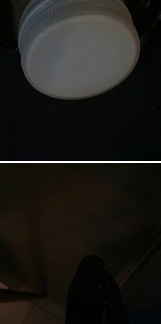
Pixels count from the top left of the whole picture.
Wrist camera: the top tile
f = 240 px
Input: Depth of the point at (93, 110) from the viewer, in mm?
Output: 684
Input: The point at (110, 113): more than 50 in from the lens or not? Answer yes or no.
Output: no
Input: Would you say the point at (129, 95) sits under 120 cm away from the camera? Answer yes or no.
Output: yes
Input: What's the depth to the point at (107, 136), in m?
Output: 0.683
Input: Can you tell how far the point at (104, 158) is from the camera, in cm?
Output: 68.9
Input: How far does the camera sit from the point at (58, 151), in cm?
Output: 70.9
